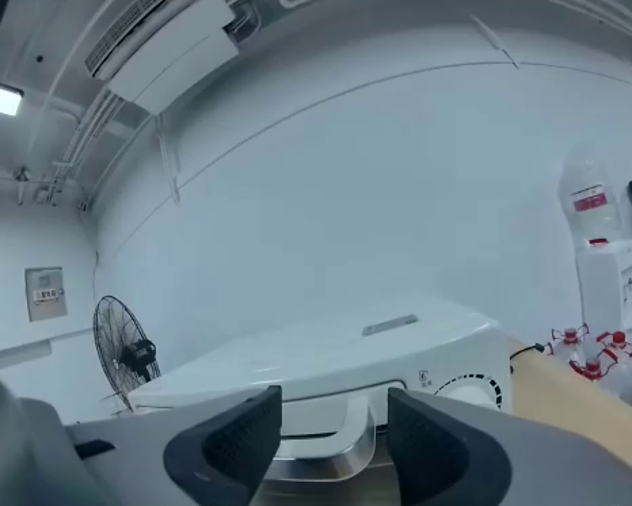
In this image, the depth of point (349, 238) is roughly 3.4 ft.
By my estimate, point (148, 335) is 4.9 ft from the camera.
The camera's distance to point (163, 174) comes out to 5.1 ft.
The distance from the camera to point (235, 128) is 4.4 ft.
The camera's distance to point (274, 206) comes out to 3.9 ft.
The distance from the camera to point (228, 289) is 4.0 ft.
